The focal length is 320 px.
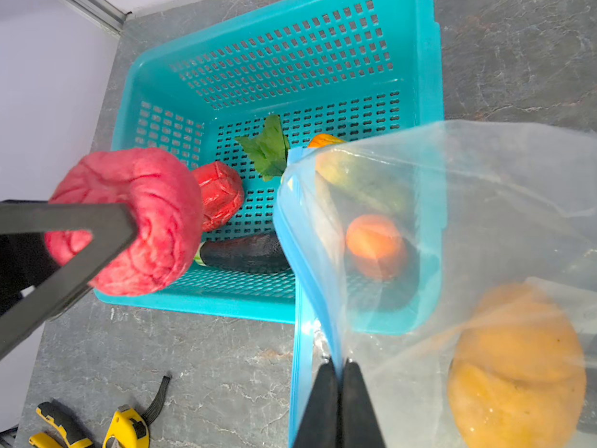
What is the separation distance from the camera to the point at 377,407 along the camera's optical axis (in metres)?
0.245

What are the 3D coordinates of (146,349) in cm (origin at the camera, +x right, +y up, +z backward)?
(-19.5, -15.3, -46.6)

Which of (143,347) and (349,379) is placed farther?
(143,347)

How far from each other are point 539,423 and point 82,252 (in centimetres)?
26.1

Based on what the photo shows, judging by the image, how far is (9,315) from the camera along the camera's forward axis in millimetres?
138

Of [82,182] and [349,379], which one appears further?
[82,182]

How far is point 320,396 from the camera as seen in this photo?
0.080 meters

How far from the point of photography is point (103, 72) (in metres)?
0.662

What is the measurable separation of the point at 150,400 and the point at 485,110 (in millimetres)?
502

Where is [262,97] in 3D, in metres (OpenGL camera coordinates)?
(-0.043, 0.149, -0.400)

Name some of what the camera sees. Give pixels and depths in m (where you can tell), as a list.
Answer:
- zip-top bag [569, 219]
- teal basket [286, 28]: 0.299 m

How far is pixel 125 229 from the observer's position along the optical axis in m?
0.146

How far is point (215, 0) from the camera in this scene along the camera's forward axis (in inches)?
20.27

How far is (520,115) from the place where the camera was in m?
0.265

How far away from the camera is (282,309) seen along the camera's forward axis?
245mm

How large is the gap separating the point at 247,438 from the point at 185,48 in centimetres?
39.7

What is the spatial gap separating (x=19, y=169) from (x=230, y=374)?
0.491 meters

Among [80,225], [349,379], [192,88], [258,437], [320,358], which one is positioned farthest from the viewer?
[192,88]
